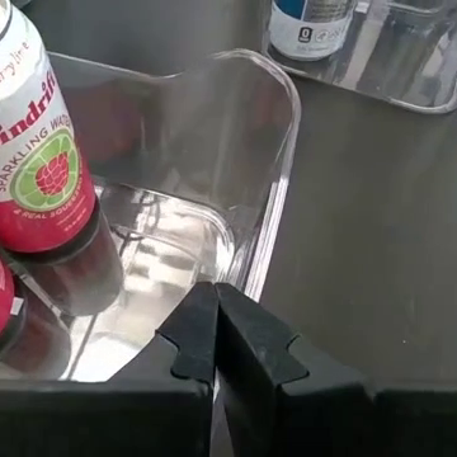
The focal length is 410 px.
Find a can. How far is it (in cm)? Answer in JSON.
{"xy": [310, 23], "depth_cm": 28.1}
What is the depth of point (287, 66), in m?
0.306
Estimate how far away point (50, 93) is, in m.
0.157
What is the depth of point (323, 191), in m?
0.256
